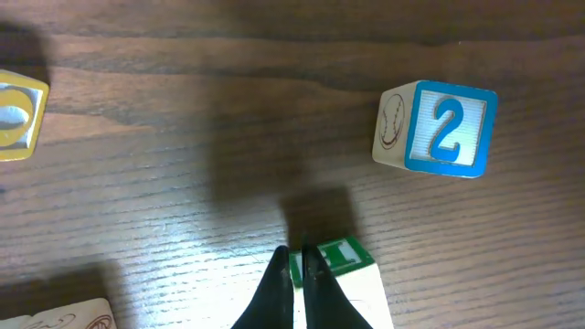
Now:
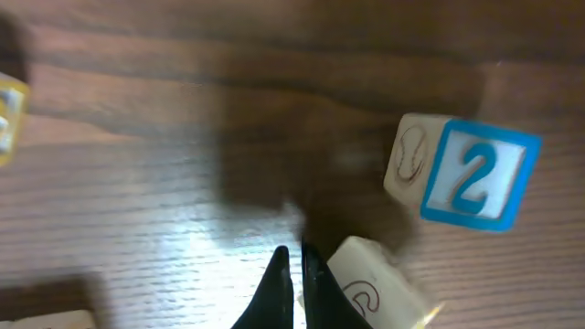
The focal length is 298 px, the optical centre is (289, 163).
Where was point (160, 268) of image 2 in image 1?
[172, 250]
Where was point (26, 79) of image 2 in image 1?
[49, 81]
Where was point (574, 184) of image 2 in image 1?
[538, 144]
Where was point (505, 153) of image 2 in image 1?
[470, 106]
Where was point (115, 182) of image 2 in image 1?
[129, 170]
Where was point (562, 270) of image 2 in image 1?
[541, 225]
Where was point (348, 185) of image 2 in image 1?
[341, 158]
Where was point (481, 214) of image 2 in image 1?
[456, 162]
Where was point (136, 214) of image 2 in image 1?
[149, 199]
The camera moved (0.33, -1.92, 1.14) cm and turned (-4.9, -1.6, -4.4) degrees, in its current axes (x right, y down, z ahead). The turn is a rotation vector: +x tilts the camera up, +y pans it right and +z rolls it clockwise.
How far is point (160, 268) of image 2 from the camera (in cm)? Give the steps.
Same point in image 1: (172, 250)
Lens distortion: small
Corrected for the turn = (172, 250) rotated by (4.9, 1.6, 4.4) degrees = (179, 214)
Disparity in y = 214 - 268 = -54 px
Pixels from centre = 214 - 163 = 51 px
Depth = (focal length * move down - pixels from centre * move ahead) / disparity = (298 * (-1.92) - 51 * 1.14) / (-54) = (-572.16 - 58.14) / (-54) = -630.3 / (-54) = 11.7 cm
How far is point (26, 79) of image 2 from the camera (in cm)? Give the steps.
Same point in image 1: (49, 81)
Lens distortion: small
Corrected for the turn = (49, 81) rotated by (4.9, 1.6, 4.4) degrees = (63, 37)
Disparity in y = 37 - 79 = -42 px
Pixels from centre = 37 - 163 = -126 px
Depth = (focal length * move down - pixels from centre * move ahead) / disparity = (298 * (-1.92) - (-126) * 1.14) / (-42) = (-572.16 - (-143.64)) / (-42) = -428.52 / (-42) = 10.2 cm
